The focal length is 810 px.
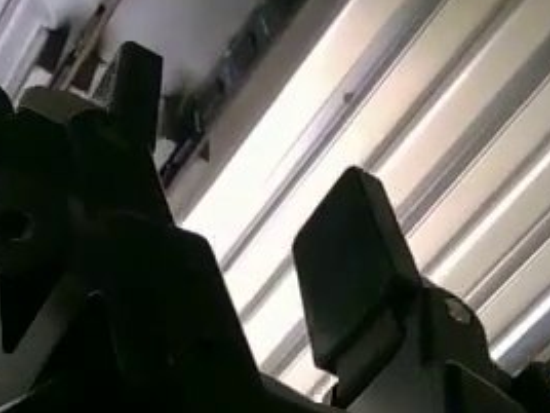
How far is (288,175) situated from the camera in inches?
9.75

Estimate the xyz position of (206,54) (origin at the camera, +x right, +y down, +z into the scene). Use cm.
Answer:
(-1.9, -4.1, 21.5)

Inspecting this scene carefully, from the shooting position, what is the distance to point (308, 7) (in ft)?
0.69

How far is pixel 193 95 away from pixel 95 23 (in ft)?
0.11

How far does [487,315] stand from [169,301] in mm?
212

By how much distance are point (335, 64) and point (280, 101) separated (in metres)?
0.02

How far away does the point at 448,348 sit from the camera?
11.3 centimetres

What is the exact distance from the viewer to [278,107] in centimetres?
23.6

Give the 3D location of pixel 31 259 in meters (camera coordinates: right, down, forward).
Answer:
(-0.031, 0.007, 0.102)

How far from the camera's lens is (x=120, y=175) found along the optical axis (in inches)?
4.28

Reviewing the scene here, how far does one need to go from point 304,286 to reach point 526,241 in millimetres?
142

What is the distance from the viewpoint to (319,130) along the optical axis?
240 mm

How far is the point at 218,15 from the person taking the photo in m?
0.21

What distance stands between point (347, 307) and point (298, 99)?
11.4cm

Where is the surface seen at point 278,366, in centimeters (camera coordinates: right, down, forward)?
(0.1, 5.6, 28.7)

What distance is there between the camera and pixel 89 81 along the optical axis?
0.698 ft

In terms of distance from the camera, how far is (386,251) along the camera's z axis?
0.13 metres
